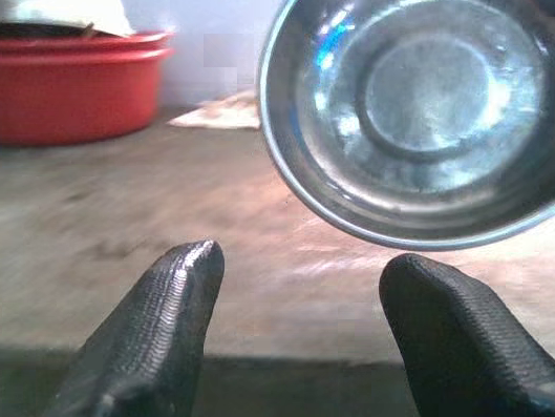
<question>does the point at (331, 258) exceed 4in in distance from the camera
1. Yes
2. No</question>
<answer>1. Yes</answer>
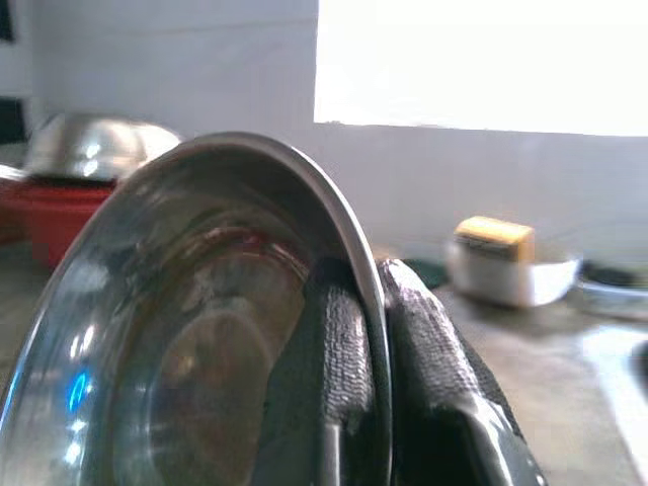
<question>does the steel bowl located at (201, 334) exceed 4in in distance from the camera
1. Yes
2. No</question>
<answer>1. Yes</answer>
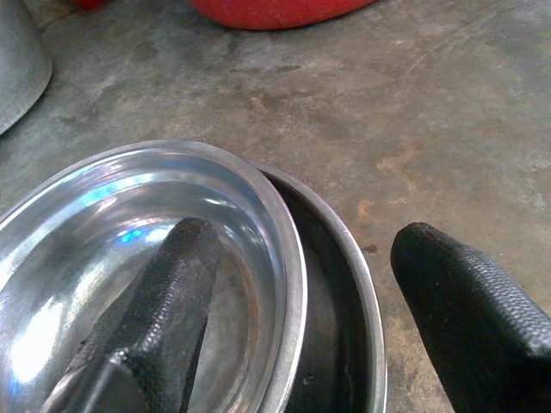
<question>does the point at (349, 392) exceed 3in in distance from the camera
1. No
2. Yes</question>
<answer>2. Yes</answer>
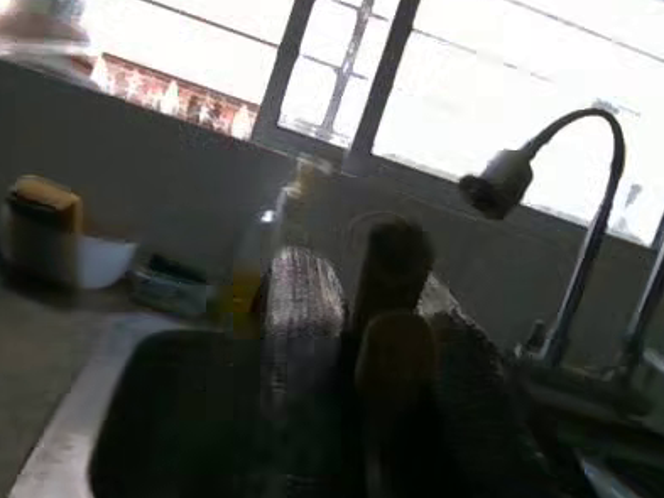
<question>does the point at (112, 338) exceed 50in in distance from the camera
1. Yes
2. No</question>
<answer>2. No</answer>
